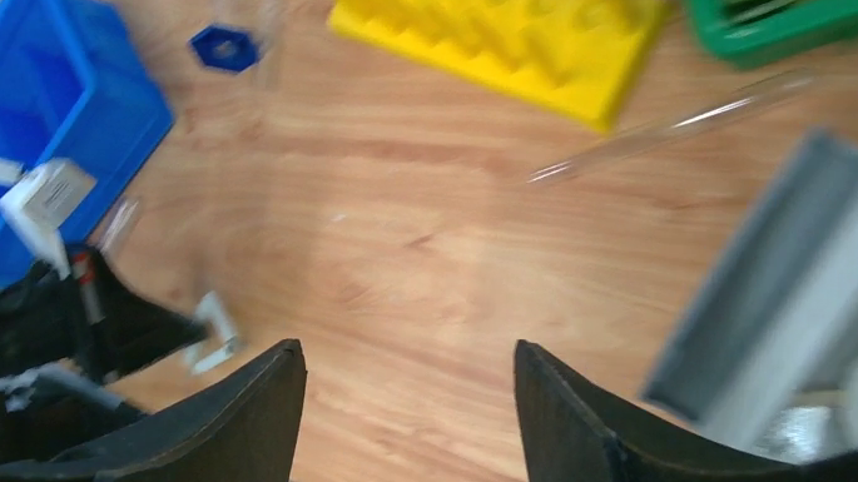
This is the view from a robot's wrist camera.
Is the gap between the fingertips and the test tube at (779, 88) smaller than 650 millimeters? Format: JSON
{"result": true}

